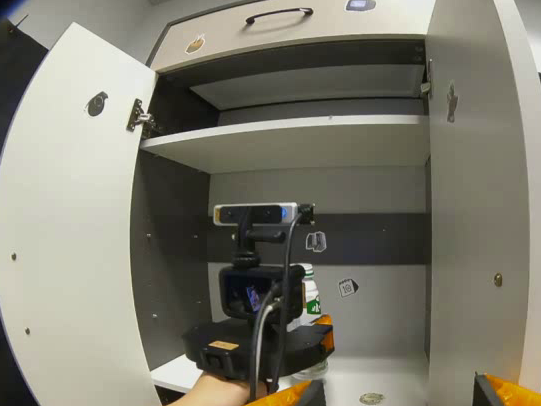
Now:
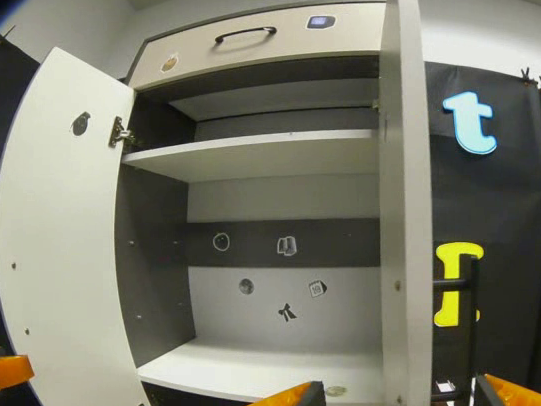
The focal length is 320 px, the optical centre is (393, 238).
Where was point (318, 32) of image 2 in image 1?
[358, 14]
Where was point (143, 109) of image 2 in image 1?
[164, 94]
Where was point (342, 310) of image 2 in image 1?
[374, 310]
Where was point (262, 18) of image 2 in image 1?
[296, 0]
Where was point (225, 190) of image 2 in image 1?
[250, 182]
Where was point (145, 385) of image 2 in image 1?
[159, 390]
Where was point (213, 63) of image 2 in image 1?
[244, 44]
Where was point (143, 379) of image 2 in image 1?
[157, 383]
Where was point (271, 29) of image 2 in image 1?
[307, 10]
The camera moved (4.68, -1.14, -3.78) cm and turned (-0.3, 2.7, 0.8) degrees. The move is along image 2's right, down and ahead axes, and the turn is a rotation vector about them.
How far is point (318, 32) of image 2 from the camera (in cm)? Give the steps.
In image 1: (358, 14)
Lens distortion: too large to triangulate
Depth: about 41.8 cm
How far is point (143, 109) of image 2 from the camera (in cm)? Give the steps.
In image 1: (164, 94)
Lens distortion: too large to triangulate
Depth: about 43.7 cm
